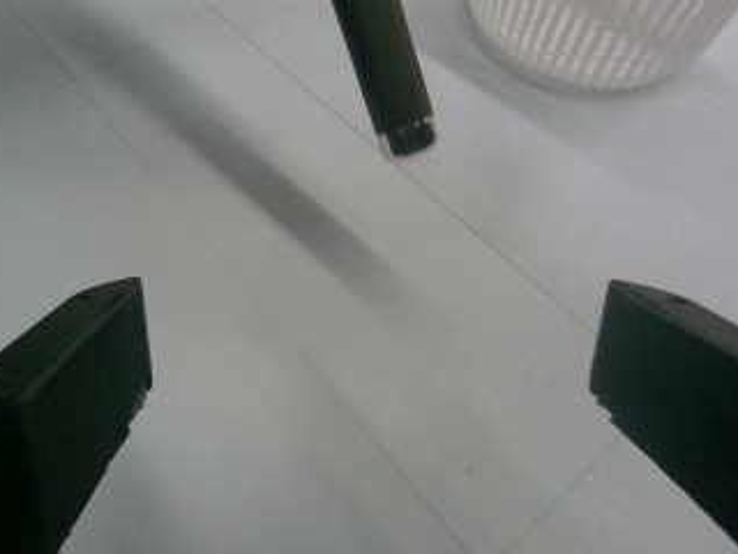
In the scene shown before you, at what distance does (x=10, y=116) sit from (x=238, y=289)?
0.17 meters

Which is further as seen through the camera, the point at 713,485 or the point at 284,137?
the point at 284,137

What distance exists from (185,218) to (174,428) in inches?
3.71

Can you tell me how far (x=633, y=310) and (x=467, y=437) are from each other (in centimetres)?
11.0

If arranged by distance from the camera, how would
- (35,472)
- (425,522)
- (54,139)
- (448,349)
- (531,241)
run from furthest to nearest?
(54,139) > (531,241) > (448,349) > (425,522) > (35,472)

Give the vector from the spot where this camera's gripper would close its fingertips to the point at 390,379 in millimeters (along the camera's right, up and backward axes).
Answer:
(9, -30, -78)

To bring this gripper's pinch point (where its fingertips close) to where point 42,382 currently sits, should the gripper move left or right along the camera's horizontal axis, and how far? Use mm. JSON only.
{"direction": "left", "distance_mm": 42}

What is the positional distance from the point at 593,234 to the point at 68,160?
9.82 inches

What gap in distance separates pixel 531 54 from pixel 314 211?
13.6 centimetres

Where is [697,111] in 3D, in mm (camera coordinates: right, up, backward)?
(159, 81, -259)

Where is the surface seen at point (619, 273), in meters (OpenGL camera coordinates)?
(0.102, 0.001, -0.214)

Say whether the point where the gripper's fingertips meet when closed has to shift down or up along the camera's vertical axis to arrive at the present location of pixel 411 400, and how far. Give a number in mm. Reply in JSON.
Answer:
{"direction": "down", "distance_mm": 37}

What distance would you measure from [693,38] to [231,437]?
0.26 meters

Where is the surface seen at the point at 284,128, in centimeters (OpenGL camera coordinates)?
(-4.3, 7.5, -24.9)

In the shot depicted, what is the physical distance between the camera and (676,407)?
7.6cm

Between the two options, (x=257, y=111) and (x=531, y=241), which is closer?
(x=531, y=241)

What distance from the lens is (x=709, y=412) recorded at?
71 millimetres

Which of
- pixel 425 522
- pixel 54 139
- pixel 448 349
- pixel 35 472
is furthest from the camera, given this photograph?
pixel 54 139

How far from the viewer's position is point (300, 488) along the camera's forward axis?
0.17 meters

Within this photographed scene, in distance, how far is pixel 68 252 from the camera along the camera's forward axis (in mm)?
212

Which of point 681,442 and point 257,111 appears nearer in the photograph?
point 681,442

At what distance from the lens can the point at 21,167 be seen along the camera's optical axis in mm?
233

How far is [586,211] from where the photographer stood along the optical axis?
9.02 inches

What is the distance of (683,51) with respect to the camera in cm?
24.4

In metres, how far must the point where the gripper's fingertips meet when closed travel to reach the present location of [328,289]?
0.10

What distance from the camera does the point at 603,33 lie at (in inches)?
9.06

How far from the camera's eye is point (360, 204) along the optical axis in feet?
0.75
